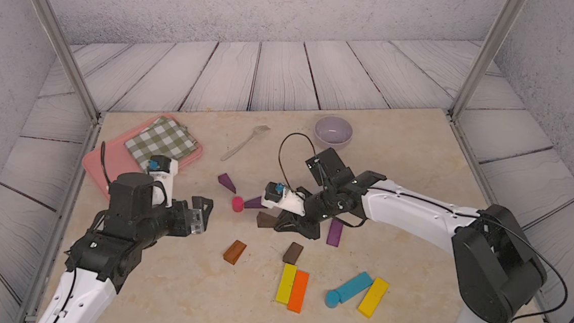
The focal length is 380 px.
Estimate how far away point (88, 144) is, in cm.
121.6
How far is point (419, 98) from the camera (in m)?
1.241
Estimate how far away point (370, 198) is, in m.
0.634
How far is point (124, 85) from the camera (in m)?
1.195
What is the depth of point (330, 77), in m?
1.177
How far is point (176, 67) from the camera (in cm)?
114.0
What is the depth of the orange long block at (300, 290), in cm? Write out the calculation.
Real size ≈ 9.0 cm
Edge pixels: (294, 310), (305, 271)
Size in the image = sqrt((305 - 294)^2 + (310 - 271)^2) = 41 px
Distance from the camera = focal length * real size / size in the image = 380 * 9.0 / 41 = 83.4 cm
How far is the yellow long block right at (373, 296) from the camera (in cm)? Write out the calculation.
Real size ≈ 9.3 cm
Edge pixels: (364, 315), (382, 277)
Size in the image = sqrt((382 - 364)^2 + (315 - 277)^2) = 42 px
Distance from the camera = focal length * real size / size in the image = 380 * 9.3 / 42 = 84.1 cm
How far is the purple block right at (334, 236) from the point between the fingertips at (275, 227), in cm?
18.0
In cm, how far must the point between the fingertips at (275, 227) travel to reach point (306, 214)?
11.0
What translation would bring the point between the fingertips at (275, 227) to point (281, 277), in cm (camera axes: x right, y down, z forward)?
1.6, 11.8, 1.9
